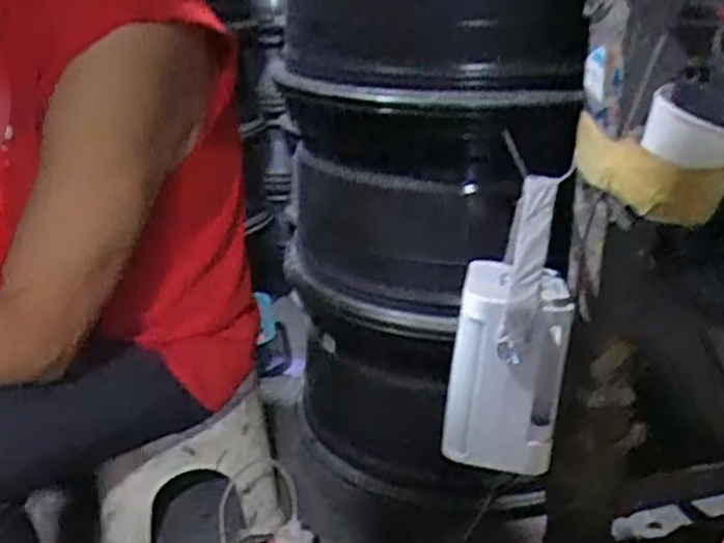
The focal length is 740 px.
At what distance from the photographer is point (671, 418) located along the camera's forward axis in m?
1.40

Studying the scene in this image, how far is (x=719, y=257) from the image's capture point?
51.12 inches

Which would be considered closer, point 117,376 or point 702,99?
point 702,99

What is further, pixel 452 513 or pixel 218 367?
pixel 452 513

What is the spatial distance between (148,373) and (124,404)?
0.04m

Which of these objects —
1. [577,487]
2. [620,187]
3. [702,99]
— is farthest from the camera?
[577,487]

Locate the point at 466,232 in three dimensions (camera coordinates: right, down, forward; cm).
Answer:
(14.3, -5.3, 101.8)

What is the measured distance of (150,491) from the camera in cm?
95.0

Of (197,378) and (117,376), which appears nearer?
(117,376)

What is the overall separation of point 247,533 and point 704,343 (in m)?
0.90

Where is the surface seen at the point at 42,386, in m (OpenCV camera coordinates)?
(-0.276, 0.099, 0.640)

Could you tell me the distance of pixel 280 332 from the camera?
1.45m

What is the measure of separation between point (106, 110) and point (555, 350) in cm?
47.5

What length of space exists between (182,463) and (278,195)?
0.96m

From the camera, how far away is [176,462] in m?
0.94

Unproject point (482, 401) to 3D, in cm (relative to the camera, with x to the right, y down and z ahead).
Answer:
(11.1, 12.0, 68.2)

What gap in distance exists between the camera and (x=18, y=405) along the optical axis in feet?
2.02

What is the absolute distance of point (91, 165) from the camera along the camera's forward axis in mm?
765

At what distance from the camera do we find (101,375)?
71.3 cm

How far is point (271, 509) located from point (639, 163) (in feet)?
2.33

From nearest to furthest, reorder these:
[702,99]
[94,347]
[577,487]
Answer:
[702,99]
[94,347]
[577,487]

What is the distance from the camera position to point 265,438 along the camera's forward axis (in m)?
1.01

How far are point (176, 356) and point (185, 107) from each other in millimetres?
295
